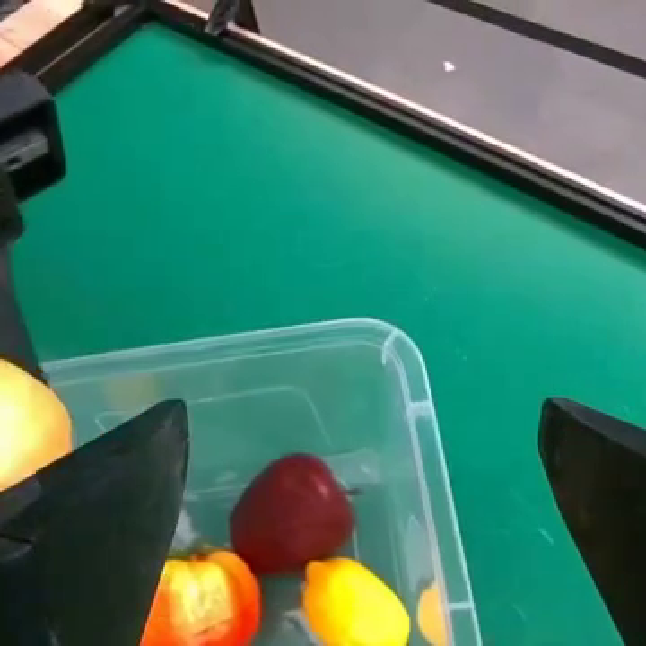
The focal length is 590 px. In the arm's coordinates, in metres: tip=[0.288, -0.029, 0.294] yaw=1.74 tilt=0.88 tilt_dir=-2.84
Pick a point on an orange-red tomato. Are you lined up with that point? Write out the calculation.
Orange-red tomato: at (207, 600)
Where the gripper would land, going straight down: (408, 579)
Gap right in the picture ~ -0.113 m
Gap up in the picture ~ -0.013 m
Picture right, in the arm's axes = (cos(yaw), sin(yaw)) = (cos(1.74), sin(1.74)) = (-0.168, 0.986)
Picture up, in the arm's axes = (-sin(yaw), cos(yaw)) = (-0.986, -0.168)
Move = gap right * picture right + gap up * picture up = -0.113 * (-0.168, 0.986) + (-0.013) * (-0.986, -0.168) = (0.032, -0.109) m
Target = tip + move = (0.288, -0.029) + (0.032, -0.109) = (0.320, -0.138) m
Length of the move = sqrt(0.032**2 + (-0.109)**2) = 0.114 m
Lined up (within 0.02 m)? 0.114 >= 0.02, so no
